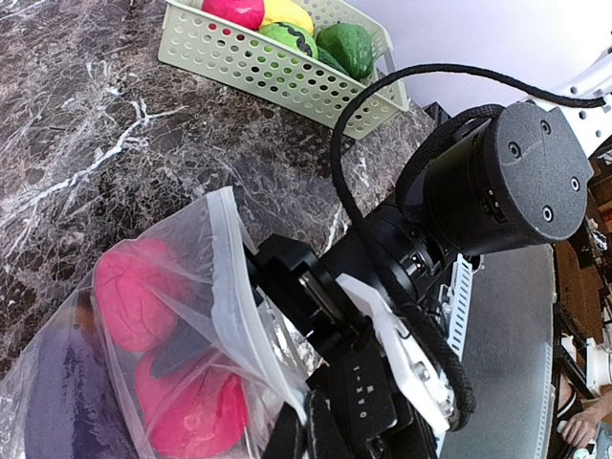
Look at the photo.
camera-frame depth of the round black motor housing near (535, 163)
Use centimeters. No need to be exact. Somewhere near 10 cm.
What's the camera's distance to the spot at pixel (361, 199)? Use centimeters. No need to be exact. 38 cm from the camera.
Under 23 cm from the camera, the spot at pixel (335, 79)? No
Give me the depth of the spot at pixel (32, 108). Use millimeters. Somewhere near 215 mm.
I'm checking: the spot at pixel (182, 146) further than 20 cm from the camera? Yes
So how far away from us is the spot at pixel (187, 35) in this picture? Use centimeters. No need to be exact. About 27 cm.
